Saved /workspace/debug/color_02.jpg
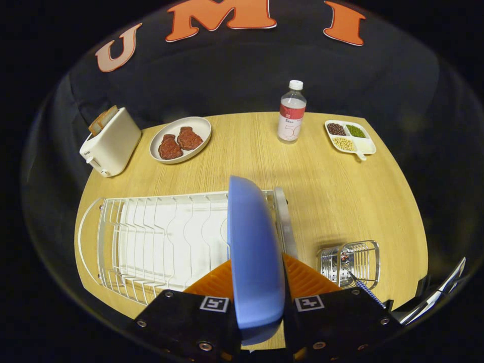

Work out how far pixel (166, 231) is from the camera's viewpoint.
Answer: Maybe 30.5 centimeters.
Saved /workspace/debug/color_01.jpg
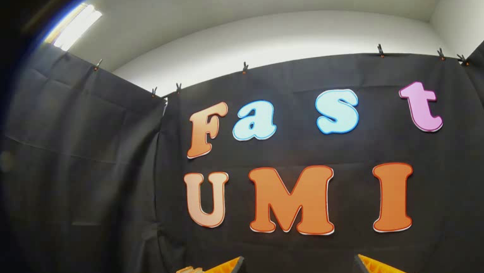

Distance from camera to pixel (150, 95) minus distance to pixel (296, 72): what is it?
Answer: Depth difference is 37.4 centimeters.
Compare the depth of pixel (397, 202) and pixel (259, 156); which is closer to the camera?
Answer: Looks like pixel (397, 202).
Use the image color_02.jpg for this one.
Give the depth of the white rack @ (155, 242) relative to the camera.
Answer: I'd estimate 29.5 centimeters.
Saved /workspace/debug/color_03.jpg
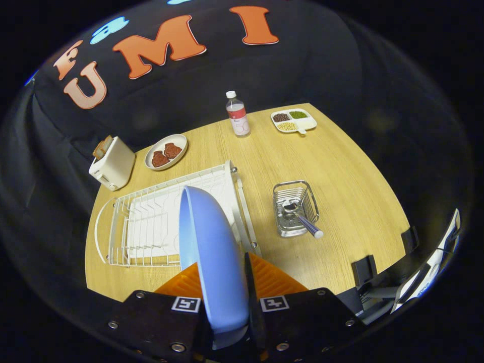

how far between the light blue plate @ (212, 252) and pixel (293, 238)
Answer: Just about 28.9 centimeters.
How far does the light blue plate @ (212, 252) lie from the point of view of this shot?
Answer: It's 8.6 centimeters away.
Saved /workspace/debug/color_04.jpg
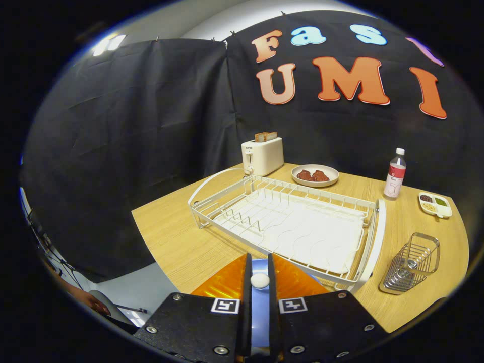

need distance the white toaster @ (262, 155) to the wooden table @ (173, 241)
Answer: roughly 47.5 centimeters
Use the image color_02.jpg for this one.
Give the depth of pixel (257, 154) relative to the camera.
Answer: Roughly 39.7 centimeters.
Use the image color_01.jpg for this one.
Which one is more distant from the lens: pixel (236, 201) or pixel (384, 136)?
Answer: Pixel (236, 201) is farther.
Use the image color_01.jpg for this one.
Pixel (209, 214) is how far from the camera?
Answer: Roughly 90.1 centimeters from the viewpoint.
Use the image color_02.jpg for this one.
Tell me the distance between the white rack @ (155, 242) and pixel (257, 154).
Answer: Around 33.1 centimeters.
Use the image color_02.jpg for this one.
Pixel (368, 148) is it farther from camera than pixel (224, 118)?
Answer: no
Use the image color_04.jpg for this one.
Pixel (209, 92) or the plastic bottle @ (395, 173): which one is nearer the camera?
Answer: The plastic bottle @ (395, 173) is in front.
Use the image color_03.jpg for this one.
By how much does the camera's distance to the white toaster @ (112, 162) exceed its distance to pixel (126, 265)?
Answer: The gap is 14.1 centimeters.
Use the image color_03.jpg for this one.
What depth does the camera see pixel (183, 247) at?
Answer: It's about 21.1 centimeters away.
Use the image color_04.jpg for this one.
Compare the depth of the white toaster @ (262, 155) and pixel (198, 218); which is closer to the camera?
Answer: The closer one is pixel (198, 218).
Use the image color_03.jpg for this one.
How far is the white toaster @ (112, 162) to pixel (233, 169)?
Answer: Roughly 47.0 centimeters.
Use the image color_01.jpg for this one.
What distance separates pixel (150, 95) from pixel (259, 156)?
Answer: Roughly 95.7 centimeters.
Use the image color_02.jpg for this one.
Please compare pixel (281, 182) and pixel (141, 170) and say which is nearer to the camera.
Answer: That's pixel (281, 182).
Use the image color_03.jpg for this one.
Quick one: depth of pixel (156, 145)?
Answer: Approximately 62.1 centimeters.
